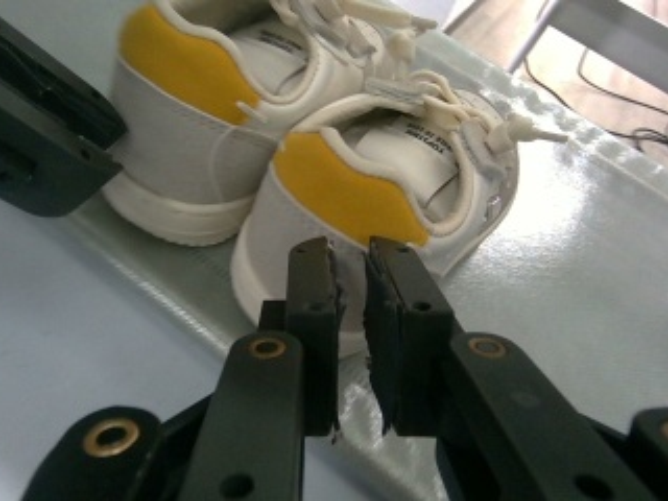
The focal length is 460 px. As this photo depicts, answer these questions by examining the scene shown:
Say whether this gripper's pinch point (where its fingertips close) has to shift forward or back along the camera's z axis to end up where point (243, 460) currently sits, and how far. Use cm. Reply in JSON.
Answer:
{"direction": "back", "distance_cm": 6.5}

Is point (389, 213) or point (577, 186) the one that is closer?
point (389, 213)

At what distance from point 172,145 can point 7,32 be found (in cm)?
4.8

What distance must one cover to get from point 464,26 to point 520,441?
2.13m

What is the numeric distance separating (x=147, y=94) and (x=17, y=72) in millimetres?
32

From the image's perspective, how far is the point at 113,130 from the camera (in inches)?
4.99

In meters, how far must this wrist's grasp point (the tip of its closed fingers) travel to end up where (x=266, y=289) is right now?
0.03

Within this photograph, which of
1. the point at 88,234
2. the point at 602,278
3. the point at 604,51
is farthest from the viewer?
the point at 604,51

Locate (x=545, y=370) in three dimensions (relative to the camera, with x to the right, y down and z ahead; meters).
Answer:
(0.082, 0.047, 0.181)

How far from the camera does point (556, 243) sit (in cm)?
22.7

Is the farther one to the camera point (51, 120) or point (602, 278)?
point (602, 278)

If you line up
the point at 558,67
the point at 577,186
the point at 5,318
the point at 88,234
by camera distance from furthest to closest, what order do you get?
the point at 558,67 → the point at 577,186 → the point at 88,234 → the point at 5,318

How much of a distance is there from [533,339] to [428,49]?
19.9 centimetres

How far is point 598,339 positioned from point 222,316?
15.9 centimetres

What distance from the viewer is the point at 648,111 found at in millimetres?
2012

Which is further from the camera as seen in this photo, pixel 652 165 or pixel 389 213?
pixel 652 165

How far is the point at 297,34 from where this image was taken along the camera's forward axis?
143 mm

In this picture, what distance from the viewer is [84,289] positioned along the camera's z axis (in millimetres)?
143

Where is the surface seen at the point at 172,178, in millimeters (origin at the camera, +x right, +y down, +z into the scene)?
(-51, -23, 139)

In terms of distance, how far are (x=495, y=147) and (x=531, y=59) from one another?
2.13 m

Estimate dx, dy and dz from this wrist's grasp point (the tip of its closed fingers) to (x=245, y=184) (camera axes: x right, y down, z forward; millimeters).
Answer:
(-32, -28, 33)

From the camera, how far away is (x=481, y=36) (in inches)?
74.12

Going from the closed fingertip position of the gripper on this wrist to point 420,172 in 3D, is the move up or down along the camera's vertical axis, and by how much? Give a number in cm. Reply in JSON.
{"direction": "up", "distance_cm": 2.7}

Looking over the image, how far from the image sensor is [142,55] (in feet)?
0.41

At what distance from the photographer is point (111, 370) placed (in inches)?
5.20

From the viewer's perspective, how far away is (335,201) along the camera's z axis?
0.345ft

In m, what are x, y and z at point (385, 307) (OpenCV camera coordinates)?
(0.009, 0.010, 0.082)
